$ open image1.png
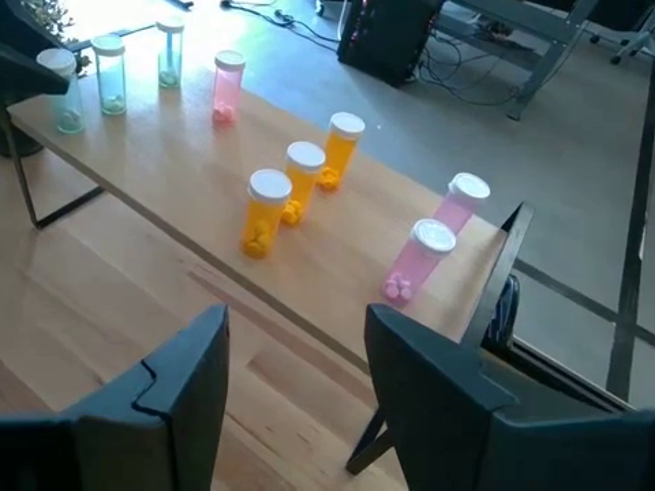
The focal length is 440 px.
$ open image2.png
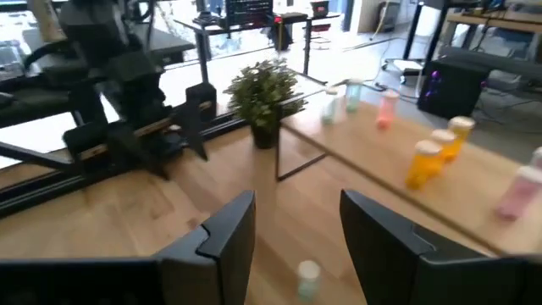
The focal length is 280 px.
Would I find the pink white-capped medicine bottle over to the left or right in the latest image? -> right
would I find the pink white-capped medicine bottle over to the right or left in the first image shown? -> left
